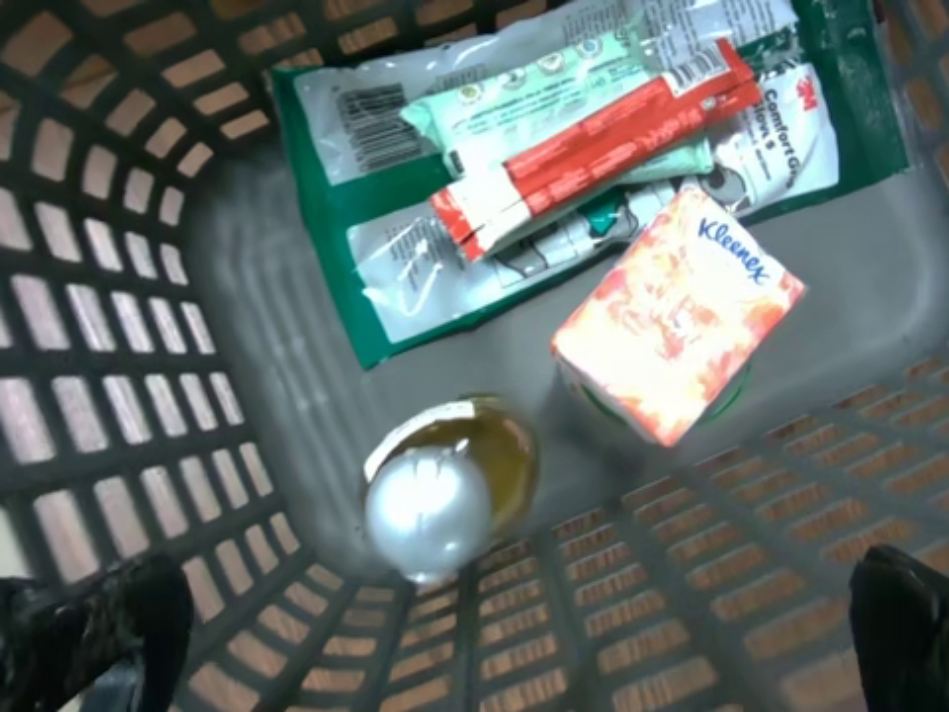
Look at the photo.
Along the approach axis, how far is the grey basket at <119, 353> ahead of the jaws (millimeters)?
138 millimeters.
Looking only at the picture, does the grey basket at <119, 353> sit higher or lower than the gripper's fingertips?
Higher.
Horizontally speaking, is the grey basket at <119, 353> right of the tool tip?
No.
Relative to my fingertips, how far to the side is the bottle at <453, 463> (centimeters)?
Left 1.6 centimeters.
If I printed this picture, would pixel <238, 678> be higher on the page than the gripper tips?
No.
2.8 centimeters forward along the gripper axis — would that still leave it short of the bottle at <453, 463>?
Yes.
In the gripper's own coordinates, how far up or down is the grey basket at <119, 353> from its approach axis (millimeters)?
Down 29 millimeters.
